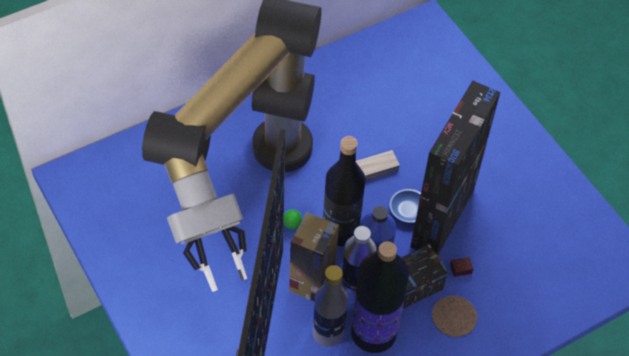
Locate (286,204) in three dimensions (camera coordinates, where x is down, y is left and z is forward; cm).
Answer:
(5.4, 5.7, 232.5)

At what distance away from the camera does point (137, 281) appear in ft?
7.259

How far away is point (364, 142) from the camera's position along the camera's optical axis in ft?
7.939

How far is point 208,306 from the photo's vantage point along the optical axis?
2187 mm

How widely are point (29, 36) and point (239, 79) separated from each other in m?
0.391

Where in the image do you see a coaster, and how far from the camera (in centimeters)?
(454,316), 218.7 centimeters

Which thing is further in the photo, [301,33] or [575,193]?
[575,193]

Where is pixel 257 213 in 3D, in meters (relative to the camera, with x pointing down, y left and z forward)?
(0.073, 0.117, 2.310)

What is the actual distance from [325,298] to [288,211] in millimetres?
303

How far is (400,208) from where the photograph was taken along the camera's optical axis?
2323mm

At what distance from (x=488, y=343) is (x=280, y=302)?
1.336 feet

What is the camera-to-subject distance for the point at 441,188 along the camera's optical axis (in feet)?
6.784

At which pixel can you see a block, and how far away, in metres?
[379,165], 2.363 metres

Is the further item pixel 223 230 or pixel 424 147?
pixel 424 147

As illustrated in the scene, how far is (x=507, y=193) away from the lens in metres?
2.357

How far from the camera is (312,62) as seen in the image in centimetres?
254.1

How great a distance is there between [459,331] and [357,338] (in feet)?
0.662

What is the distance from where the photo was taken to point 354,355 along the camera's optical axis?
2138 millimetres

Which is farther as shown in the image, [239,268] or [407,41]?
[407,41]
